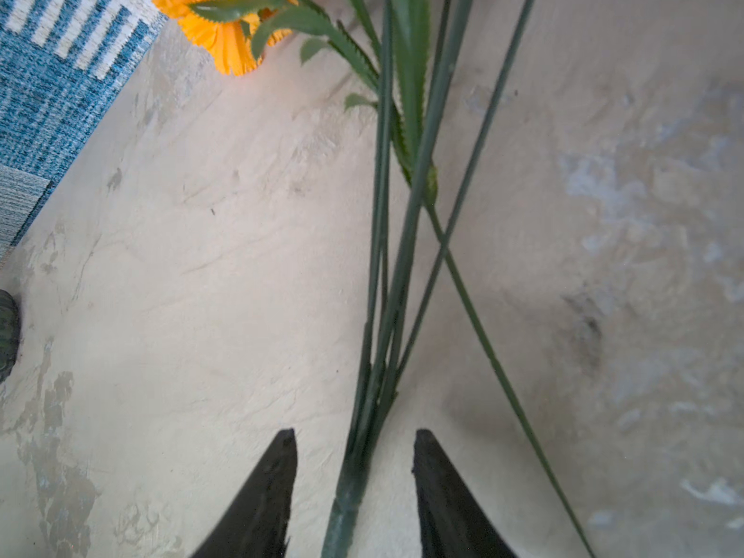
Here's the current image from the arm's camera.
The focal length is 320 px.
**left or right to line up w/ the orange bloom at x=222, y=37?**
left

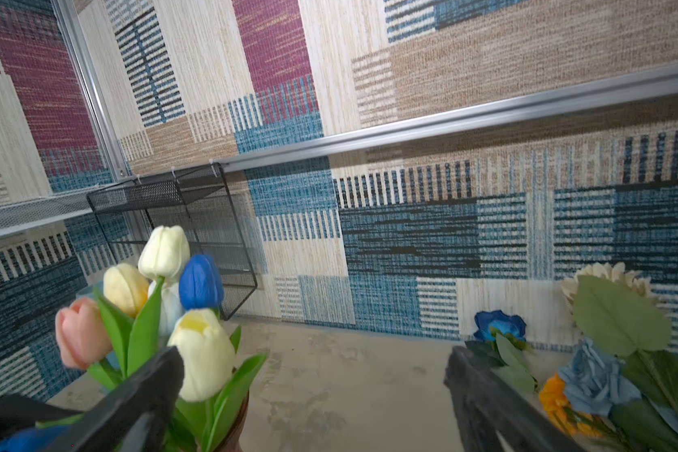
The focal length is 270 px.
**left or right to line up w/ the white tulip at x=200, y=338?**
left

